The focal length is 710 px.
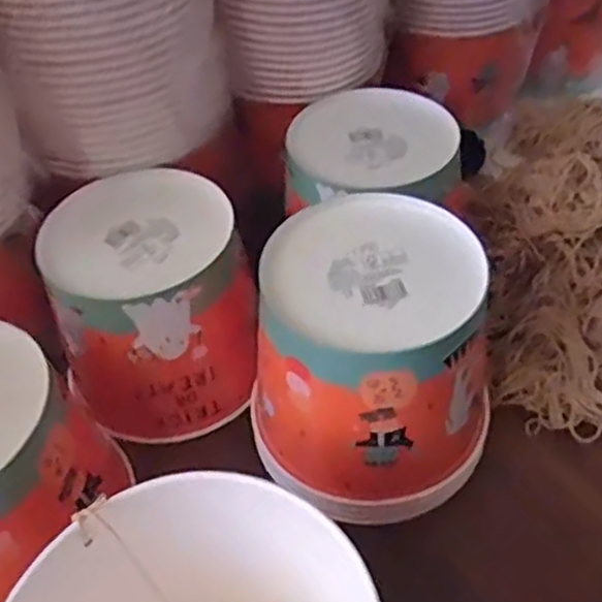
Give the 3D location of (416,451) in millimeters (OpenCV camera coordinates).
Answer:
(70, 91, 431)

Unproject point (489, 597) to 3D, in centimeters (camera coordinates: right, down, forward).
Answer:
(11.7, 18.4, 44.4)

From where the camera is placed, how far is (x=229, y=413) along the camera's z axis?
1.718 ft

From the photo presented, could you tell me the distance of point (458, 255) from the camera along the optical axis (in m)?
0.414

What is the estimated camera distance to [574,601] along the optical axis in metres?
0.434

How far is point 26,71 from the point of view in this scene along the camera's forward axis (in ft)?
1.526

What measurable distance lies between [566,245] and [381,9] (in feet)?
0.793

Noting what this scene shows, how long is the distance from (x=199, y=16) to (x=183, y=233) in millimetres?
152

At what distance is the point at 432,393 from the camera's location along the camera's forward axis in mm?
397

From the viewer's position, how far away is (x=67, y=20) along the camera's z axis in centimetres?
41.8

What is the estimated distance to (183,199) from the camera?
502 mm

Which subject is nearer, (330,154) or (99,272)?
(99,272)

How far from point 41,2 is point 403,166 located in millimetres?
262

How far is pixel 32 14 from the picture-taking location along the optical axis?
1.406 feet

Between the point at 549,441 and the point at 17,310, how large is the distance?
38.7 cm

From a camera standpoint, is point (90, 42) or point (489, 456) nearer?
point (90, 42)

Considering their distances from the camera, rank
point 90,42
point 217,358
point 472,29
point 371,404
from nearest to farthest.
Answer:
1. point 371,404
2. point 90,42
3. point 217,358
4. point 472,29

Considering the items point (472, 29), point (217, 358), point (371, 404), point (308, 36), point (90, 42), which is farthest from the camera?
point (472, 29)

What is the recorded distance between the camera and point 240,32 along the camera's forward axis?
53.9 cm

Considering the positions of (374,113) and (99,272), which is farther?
(374,113)

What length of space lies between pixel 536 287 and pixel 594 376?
85 mm

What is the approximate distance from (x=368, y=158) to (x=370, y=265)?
141 mm

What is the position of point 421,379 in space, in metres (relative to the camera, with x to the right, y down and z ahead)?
(0.064, 0.042, 0.380)
